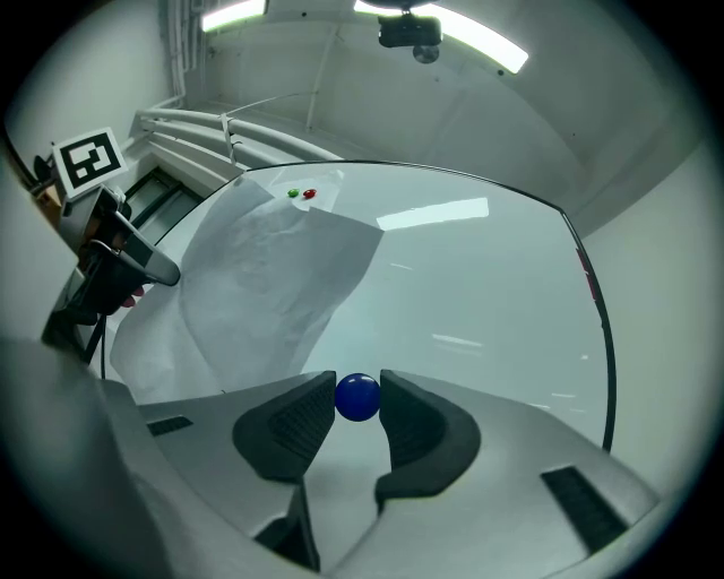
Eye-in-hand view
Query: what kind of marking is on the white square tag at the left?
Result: black-and-white fiducial pattern
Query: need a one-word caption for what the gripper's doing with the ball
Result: Grasping
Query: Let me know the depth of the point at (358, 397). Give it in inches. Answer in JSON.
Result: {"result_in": 3.8}
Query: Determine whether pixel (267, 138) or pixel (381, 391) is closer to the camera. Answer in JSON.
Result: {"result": "pixel (381, 391)"}
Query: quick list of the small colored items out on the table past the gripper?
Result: a green one and a red one
